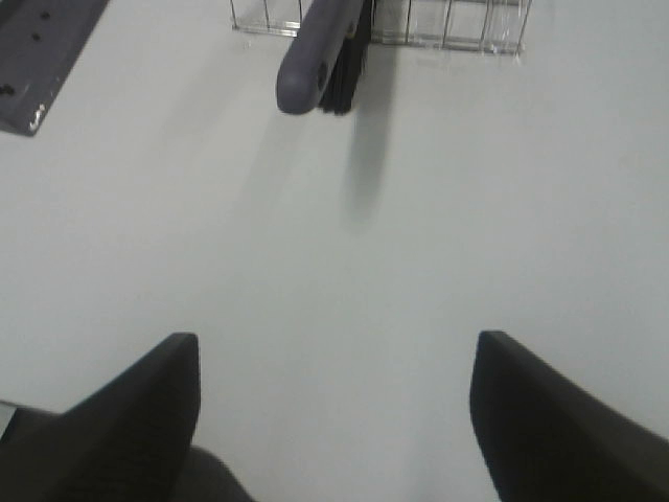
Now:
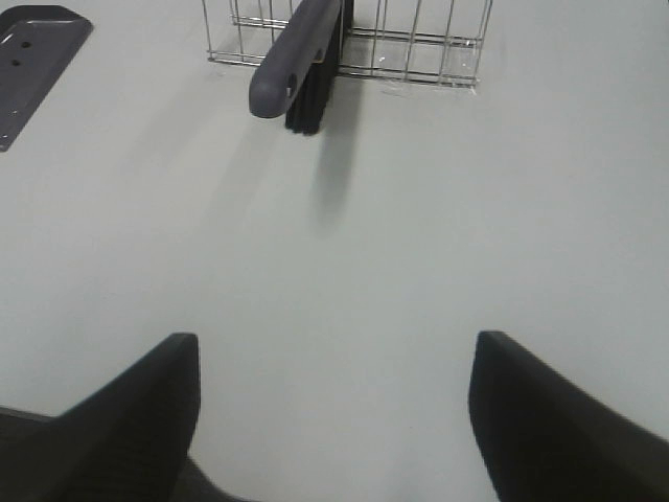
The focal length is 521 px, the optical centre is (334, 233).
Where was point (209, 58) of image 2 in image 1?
[234, 26]
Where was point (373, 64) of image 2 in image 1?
[408, 29]
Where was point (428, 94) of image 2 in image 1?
[468, 64]
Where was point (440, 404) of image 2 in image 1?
hidden
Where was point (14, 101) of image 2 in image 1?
[36, 81]
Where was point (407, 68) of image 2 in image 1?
[445, 34]
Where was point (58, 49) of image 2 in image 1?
[78, 21]
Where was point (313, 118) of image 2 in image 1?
[344, 96]
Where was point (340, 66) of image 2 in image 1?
[372, 33]
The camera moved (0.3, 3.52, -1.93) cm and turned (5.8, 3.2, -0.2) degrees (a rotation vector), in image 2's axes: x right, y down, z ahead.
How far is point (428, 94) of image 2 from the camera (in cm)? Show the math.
Match in image 1: (468, 64)
Lens distortion: small
With the camera's turn undone = (468, 64) rotated by (-5.8, -3.2, 0.2) degrees = (435, 123)
Disparity in y = 123 − 94 = 29 px
Pixels from centre = 123 − 233 = -110 px
Depth = (focal length × move down − pixels from centre × move ahead) / disparity = (521 × 3.52 − (-110) × (-1.93)) / 29 = (1833.92 − 212.3) / 29 = 1621.62 / 29 = 55.9 cm
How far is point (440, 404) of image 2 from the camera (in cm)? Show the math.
Match in image 1: hidden, so can't triangulate
Depth ≈ 35.0 cm
